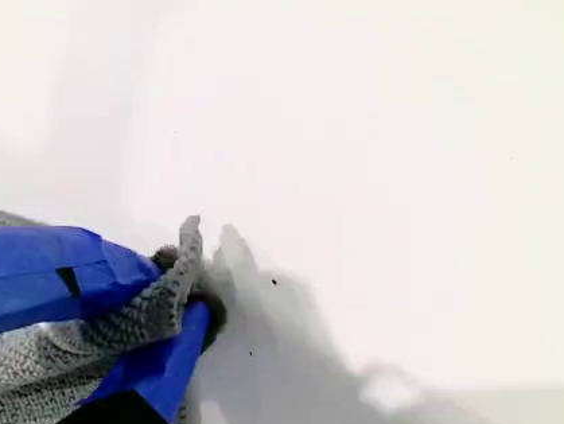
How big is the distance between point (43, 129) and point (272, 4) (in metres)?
0.061

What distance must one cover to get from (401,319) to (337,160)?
1.32 inches

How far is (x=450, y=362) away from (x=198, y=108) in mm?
72

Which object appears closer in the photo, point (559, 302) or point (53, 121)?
point (559, 302)

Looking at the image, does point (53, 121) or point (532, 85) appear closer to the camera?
point (532, 85)

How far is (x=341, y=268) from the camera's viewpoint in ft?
0.401

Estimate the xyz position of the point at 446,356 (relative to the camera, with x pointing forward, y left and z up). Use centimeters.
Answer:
(11.7, -3.1, -2.8)

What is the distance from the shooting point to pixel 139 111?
0.135 m

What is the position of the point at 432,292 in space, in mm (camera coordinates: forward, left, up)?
(117, -29, -15)

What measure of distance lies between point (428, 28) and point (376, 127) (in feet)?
0.064

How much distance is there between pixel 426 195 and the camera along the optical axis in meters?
0.117

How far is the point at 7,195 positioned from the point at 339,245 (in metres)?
0.083

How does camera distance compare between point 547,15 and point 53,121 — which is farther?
point 53,121

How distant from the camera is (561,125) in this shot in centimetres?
10.9

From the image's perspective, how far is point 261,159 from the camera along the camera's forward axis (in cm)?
12.6

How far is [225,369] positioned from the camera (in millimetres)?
131

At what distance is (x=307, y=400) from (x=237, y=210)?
0.042 m

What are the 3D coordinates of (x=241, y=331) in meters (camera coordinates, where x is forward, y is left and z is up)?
(0.130, 0.009, -0.026)

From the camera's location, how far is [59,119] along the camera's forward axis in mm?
141

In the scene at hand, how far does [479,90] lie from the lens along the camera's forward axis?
0.113 m

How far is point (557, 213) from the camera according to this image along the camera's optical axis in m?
0.110
